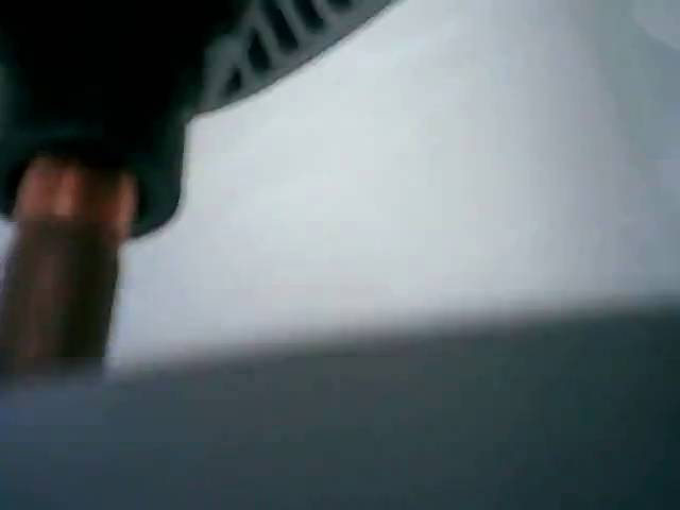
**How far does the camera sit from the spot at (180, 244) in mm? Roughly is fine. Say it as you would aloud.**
three hundred forty-seven millimetres

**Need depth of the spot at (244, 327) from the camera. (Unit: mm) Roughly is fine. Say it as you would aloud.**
three hundred seven millimetres

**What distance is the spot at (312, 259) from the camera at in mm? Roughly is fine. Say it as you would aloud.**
three hundred thirty-three millimetres

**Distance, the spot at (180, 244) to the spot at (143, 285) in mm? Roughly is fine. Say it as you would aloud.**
thirty-eight millimetres

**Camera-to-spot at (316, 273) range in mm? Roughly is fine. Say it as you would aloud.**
three hundred twenty-six millimetres

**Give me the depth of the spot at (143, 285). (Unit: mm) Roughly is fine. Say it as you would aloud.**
three hundred twenty-nine millimetres

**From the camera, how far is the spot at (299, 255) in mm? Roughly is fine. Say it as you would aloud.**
three hundred thirty-five millimetres

